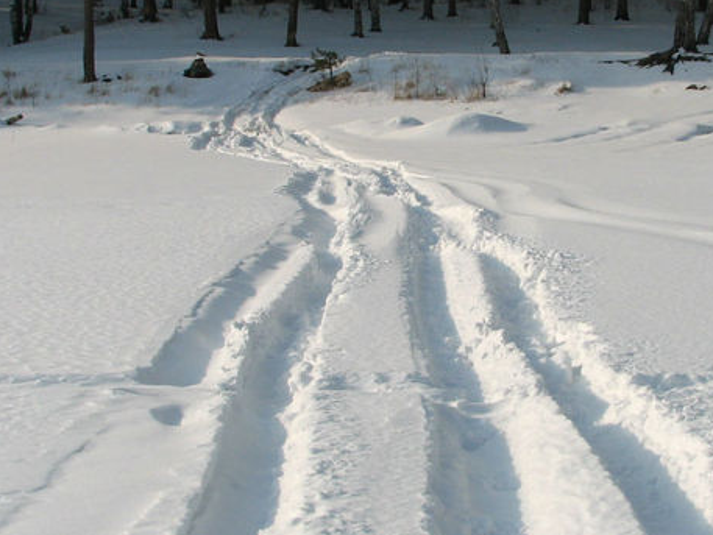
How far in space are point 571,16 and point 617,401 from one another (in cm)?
3108

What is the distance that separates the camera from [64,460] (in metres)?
3.21

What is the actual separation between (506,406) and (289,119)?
13985 mm

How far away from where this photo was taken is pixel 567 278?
5.41 metres

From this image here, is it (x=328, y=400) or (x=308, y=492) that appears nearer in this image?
(x=308, y=492)

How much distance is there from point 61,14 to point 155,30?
11.4 m

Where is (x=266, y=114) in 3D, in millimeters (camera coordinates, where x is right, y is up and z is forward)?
(-1623, 2785, 17510)

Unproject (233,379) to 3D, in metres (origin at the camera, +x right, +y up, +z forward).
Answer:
(-0.50, -0.46, 3.99)

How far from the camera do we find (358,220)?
7759 mm

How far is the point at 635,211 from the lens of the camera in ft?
25.0

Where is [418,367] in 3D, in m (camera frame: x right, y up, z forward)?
(0.27, -0.43, 4.09)

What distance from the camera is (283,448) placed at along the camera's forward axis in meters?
3.35

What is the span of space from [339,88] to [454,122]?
5.57 m

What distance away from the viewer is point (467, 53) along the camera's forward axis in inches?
920

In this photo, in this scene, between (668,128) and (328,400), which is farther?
(668,128)

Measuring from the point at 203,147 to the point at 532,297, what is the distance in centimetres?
961

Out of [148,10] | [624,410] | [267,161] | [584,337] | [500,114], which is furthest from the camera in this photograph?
[148,10]

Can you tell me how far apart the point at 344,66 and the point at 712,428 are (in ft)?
61.2

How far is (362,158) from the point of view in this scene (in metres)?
12.2

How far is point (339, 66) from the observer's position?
69.5ft

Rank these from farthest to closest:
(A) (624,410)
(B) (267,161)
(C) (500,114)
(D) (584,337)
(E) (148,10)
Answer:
(E) (148,10)
(C) (500,114)
(B) (267,161)
(D) (584,337)
(A) (624,410)

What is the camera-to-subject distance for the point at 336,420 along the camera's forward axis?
11.5 feet

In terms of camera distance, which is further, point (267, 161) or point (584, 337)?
point (267, 161)
